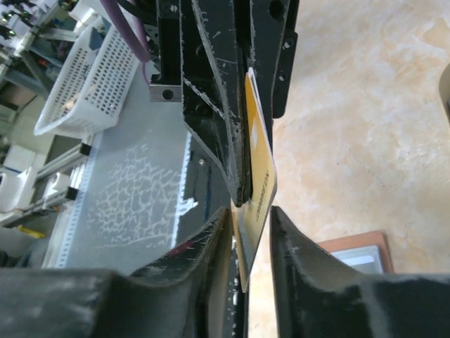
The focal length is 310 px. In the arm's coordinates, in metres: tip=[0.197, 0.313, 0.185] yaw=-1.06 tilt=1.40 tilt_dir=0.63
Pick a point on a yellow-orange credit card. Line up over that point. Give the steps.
Yellow-orange credit card: at (250, 214)
Going straight down, the gripper lands at: (364, 268)
Gap right in the picture ≈ 0.015 m (as if seen from straight overhead; perspective puts the point's pixel left of the landing spot)
Gap up in the picture ≈ -0.010 m (as if seen from straight overhead; perspective puts the point's pixel above the landing spot)
Picture right, in the arm's axes = (cos(yaw), sin(yaw)) = (cos(-1.06), sin(-1.06)) = (0.489, -0.872)
Picture up, in the arm's axes = (-sin(yaw), cos(yaw)) = (0.872, 0.489)
Move = gap right × picture right + gap up × picture up = 0.015 × (0.489, -0.872) + (-0.010) × (0.872, 0.489) = (-0.001, -0.018) m
New position = tip + move = (0.197, 0.313) + (-0.001, -0.018) = (0.196, 0.295) m
Distance to move = √((-0.001)² + (-0.018)²) = 0.018 m
Lined up already (within 0.02 m)? 0.018 < 0.02, so yes
